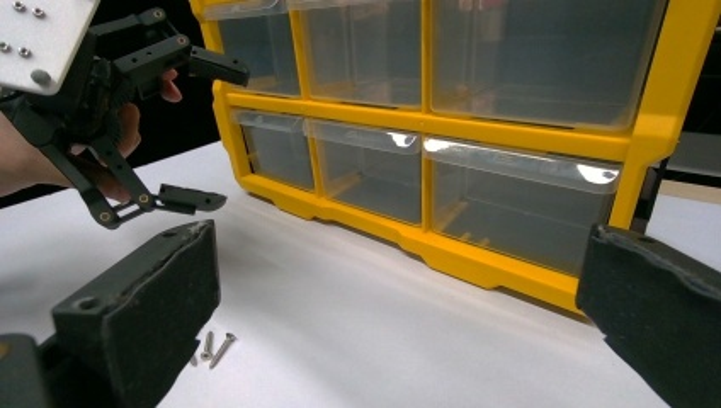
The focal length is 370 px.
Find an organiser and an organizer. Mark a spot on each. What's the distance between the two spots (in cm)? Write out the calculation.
Organiser: at (521, 201), depth ≈ 23.9 cm
Organizer: at (487, 113), depth ≈ 22.5 cm
Gap in the image plane ≈ 6.0 cm
Depth gap = 23.9 - 22.5 = 1.4 cm
Total distance = sqrt(gap in the image plane^2 + depth gap^2) = sqrt(6.0^2 + 1.4^2) = 6.2 cm
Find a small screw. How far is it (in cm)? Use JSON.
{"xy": [228, 335], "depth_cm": 24.9}
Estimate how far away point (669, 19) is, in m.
0.156
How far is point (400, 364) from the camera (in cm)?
21.8
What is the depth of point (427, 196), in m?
0.280
